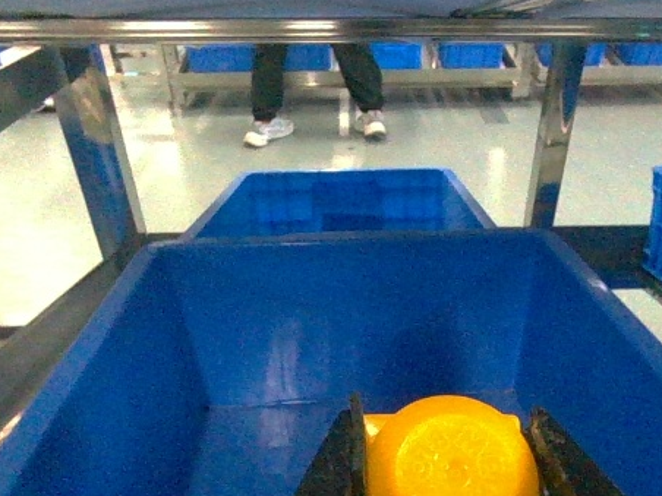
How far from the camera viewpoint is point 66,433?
1.050 feet

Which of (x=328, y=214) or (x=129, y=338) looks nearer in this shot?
(x=129, y=338)

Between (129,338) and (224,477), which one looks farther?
(224,477)

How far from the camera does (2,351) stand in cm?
65.0

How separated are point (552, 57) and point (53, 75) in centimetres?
65.8

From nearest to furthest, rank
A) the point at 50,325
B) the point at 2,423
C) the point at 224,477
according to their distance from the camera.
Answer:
the point at 224,477, the point at 2,423, the point at 50,325

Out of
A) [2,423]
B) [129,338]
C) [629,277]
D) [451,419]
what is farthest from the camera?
[629,277]

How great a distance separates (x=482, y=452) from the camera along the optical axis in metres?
0.081

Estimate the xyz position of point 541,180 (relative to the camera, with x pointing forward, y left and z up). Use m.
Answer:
(0.887, -0.318, 0.102)

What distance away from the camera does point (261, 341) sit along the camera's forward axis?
55.8 cm

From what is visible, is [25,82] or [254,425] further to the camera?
[25,82]

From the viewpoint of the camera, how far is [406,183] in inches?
37.41

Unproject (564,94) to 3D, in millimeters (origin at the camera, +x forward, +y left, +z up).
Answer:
(833, -330, 217)

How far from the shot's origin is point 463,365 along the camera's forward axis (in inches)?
22.18

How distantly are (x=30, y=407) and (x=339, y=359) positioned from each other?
11.65 inches

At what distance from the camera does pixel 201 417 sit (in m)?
0.559

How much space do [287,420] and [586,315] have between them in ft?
0.958

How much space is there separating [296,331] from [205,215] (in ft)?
0.755

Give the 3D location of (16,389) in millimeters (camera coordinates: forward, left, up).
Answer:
(662, 338, -156)

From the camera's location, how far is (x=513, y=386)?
1.856ft

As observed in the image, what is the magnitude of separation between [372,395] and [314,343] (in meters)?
0.082

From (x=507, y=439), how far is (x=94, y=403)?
0.326 meters

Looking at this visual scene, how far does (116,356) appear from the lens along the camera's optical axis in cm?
39.8
